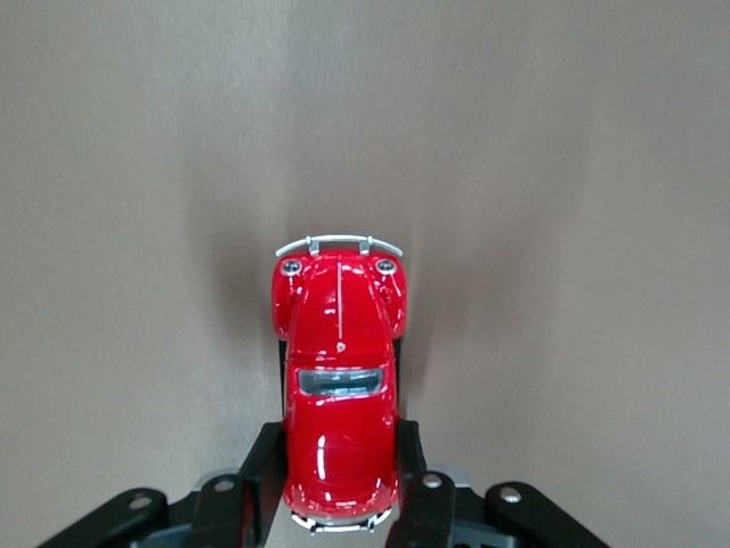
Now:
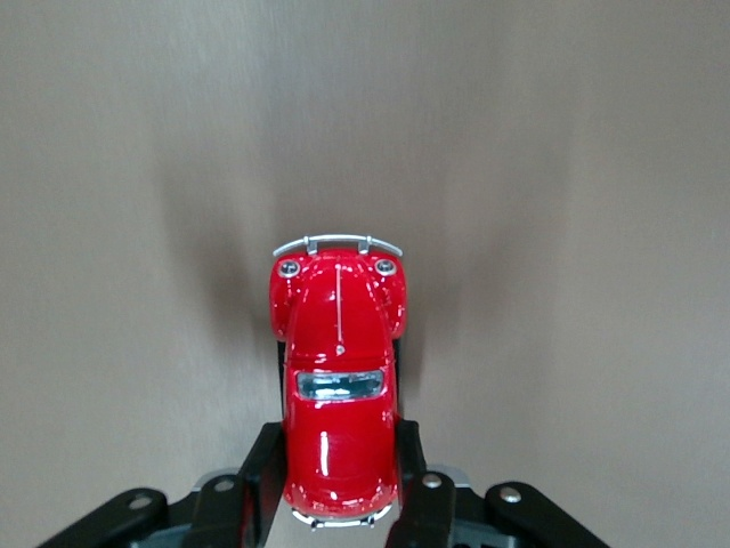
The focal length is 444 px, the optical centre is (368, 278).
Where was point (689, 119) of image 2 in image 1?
[638, 496]
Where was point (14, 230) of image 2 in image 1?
out of view
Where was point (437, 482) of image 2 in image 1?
on the gripper
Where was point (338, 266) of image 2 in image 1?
moved
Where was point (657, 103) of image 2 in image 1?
[613, 486]
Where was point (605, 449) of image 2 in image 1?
out of view
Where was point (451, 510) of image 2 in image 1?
on the gripper
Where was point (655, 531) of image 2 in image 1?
out of view
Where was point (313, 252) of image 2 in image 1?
moved
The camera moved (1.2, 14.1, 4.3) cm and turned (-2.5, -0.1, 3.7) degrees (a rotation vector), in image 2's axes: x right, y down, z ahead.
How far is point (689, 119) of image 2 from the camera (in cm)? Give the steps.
In image 1: (638, 496)
Lens distortion: small
With the camera's turn undone = (638, 496) rotated by (2.5, 0.1, -3.7) degrees = (647, 455)
Shift in y = 455 - 119 = 336 px
Pixels from centre = 455 - 278 = 177 px
Depth = (focal length * move down - pixels from centre * move ahead) / shift = (444 * 14.1 - 177 * 4.3) / 336 = (6260.4 - 761.1) / 336 = 5499.3 / 336 = 16.4 cm
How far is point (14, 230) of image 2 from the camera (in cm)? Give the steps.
In image 1: out of view, so can't triangulate
Estimated depth: about 14.6 cm
